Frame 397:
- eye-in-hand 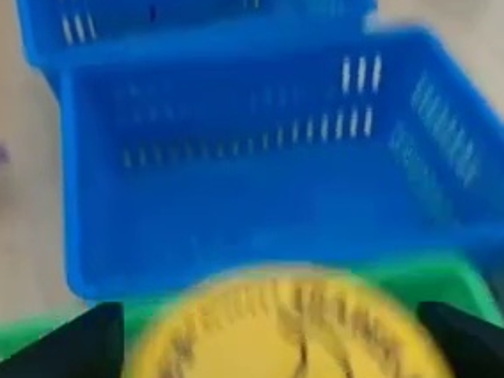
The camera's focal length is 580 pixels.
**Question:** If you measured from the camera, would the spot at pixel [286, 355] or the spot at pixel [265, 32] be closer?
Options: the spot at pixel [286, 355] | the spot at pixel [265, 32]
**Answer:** the spot at pixel [286, 355]

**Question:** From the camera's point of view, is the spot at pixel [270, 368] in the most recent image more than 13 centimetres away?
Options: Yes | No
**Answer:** No

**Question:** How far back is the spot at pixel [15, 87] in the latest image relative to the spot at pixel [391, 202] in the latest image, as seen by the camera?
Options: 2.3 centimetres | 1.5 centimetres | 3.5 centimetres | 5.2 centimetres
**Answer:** 5.2 centimetres

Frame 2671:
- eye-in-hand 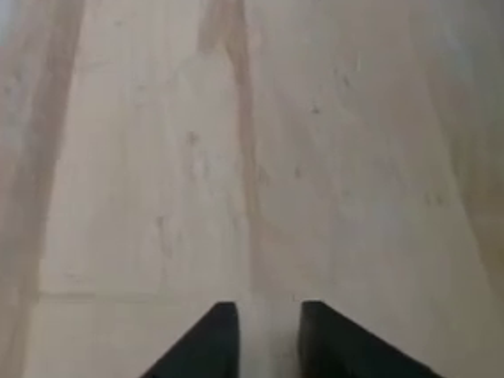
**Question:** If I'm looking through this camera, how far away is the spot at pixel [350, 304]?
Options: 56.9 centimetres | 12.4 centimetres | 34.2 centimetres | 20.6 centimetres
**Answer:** 12.4 centimetres

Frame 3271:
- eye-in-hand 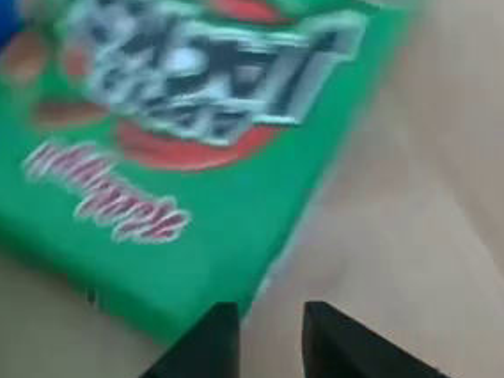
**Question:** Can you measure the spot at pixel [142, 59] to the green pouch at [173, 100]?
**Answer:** 1.3 centimetres.

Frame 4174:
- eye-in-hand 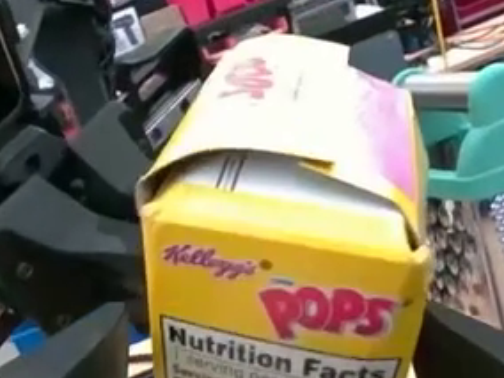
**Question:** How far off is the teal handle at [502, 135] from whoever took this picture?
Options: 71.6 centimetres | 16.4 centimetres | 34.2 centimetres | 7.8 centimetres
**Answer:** 34.2 centimetres

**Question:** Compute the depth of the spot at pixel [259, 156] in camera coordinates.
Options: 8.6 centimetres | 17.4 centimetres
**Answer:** 8.6 centimetres

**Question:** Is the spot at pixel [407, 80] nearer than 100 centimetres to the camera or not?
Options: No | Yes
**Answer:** Yes

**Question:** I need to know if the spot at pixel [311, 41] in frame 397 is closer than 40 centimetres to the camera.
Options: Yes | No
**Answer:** Yes

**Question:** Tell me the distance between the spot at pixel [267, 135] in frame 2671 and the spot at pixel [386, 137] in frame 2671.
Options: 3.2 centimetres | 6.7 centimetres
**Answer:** 3.2 centimetres

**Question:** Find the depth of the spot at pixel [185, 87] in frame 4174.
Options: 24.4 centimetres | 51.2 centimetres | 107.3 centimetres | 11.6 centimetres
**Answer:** 24.4 centimetres

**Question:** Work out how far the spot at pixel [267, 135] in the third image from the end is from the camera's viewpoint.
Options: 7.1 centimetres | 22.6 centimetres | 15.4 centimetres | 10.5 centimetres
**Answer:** 15.4 centimetres

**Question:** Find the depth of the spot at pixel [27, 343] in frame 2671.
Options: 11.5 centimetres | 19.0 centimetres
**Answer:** 11.5 centimetres

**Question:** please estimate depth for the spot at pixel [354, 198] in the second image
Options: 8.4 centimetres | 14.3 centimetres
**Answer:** 14.3 centimetres

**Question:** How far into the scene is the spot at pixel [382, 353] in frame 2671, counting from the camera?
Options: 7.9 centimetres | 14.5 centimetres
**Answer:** 7.9 centimetres

